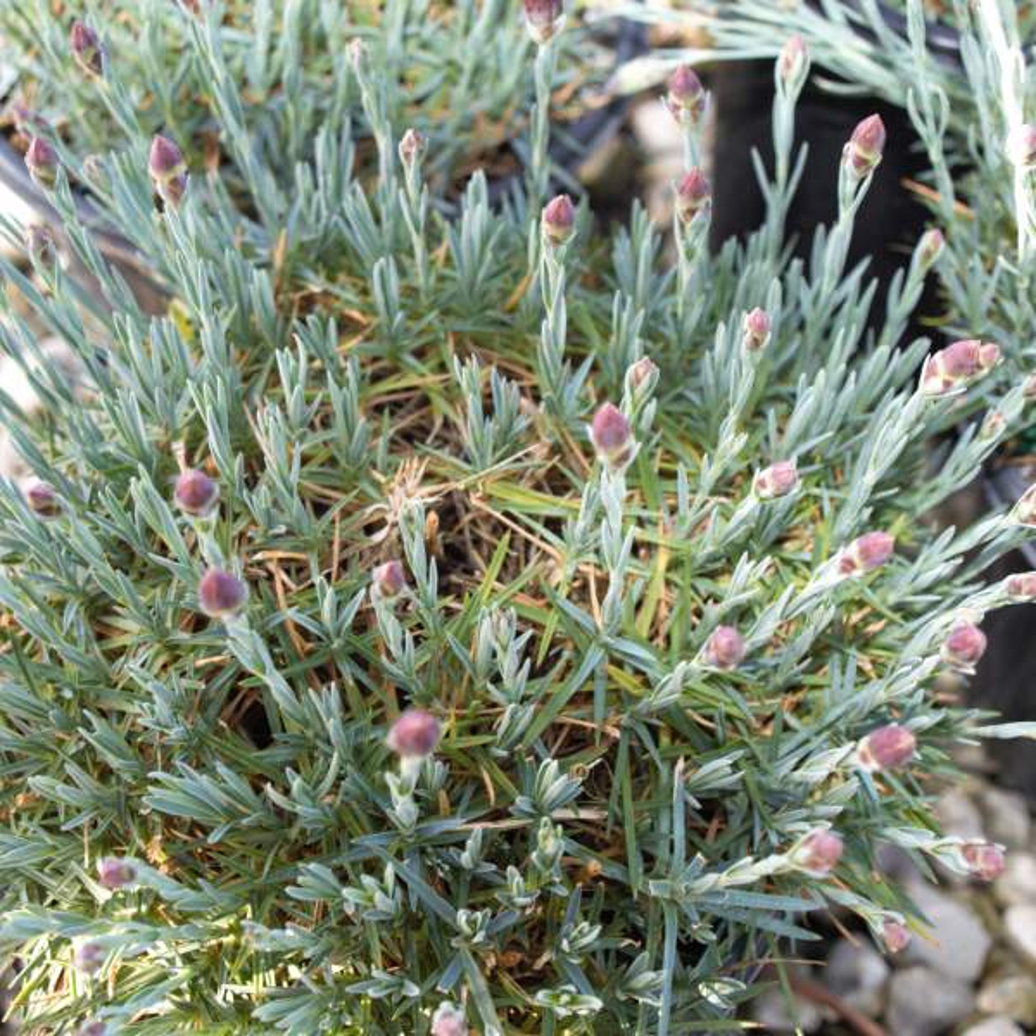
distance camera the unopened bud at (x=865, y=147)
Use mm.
The unopened bud at (x=865, y=147) sits about 334 millimeters away.

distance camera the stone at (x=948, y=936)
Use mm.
The stone at (x=948, y=936) sits about 446 millimeters away.

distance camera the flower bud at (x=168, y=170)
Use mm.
The flower bud at (x=168, y=170) sits about 327 millimeters away.

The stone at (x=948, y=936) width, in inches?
1.0 inches

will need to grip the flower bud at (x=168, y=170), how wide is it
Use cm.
Around 0.6 centimeters across.

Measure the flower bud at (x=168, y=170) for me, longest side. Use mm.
Around 12 millimeters long.

